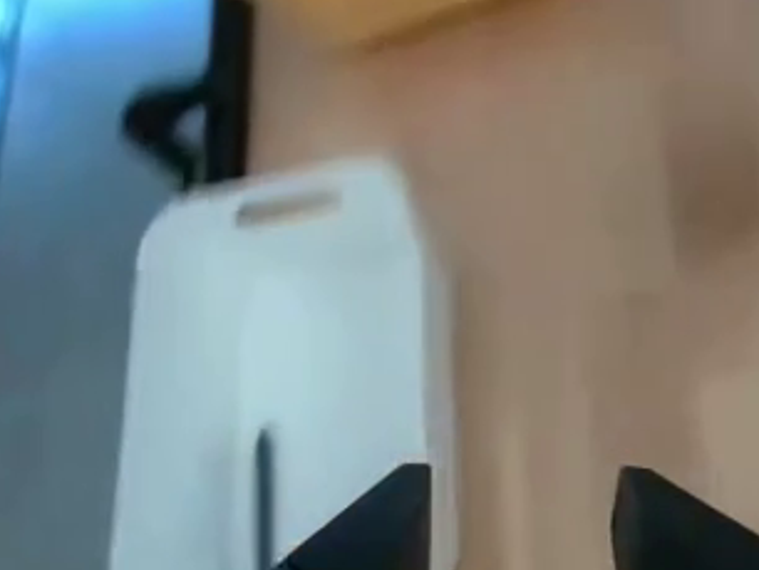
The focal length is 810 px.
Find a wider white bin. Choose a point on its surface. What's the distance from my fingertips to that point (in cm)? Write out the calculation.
Where the fingertips would meet: pixel (528, 507), depth ≈ 11.0 cm
Wider white bin: pixel (274, 385), depth ≈ 43.5 cm
Forward = object depth - fingertip depth = 43.5 - 11.0 = 32.5 cm
Right of the fingertips ≈ -10.7 cm
Down from the fingertips ≈ -0.9 cm
Total distance = sqrt(forward^2 + right^2 + down^2) = sqrt(32.5^2 + (-10.7)^2 + (-0.9)^2) = 34.2 cm
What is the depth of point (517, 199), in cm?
42.2
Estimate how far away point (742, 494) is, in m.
0.346
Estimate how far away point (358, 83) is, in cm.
47.9
